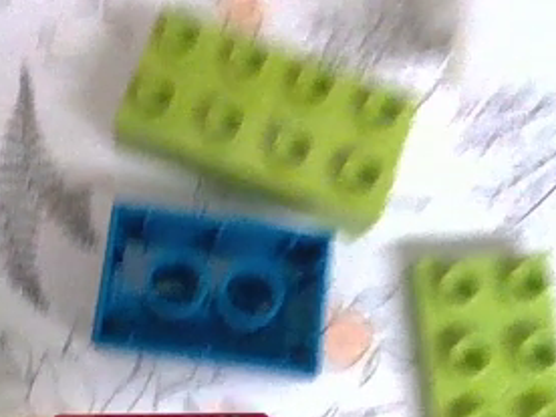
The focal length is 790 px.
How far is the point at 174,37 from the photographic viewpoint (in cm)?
17.8

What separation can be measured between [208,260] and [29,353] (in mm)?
48

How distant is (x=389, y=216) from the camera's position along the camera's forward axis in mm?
201

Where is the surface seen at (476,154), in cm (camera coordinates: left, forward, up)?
(-4.9, 20.9, 1.3)

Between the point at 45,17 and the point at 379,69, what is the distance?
87 millimetres

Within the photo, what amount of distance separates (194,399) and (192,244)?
0.124 ft

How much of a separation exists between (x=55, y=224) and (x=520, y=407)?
0.115m

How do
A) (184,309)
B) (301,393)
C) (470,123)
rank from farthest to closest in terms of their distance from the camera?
1. (470,123)
2. (301,393)
3. (184,309)

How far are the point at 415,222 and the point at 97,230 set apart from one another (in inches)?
3.08

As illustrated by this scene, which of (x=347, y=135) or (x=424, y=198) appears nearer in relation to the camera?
(x=347, y=135)

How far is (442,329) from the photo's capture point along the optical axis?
0.185m

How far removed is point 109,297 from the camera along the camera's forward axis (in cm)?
16.3

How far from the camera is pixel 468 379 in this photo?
17.9 centimetres

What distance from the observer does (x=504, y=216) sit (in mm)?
206

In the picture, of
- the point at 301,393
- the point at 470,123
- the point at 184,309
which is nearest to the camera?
the point at 184,309

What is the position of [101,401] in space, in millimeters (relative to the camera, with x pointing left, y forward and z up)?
(41, 176, -45)

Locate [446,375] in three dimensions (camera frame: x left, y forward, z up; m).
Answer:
(-0.037, 0.182, -0.038)

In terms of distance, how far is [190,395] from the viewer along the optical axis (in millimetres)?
180

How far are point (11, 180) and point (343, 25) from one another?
9.5 centimetres

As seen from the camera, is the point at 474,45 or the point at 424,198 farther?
the point at 424,198

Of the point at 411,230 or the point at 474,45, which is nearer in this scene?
the point at 474,45

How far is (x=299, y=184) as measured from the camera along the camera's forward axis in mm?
178

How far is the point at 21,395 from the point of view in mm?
173
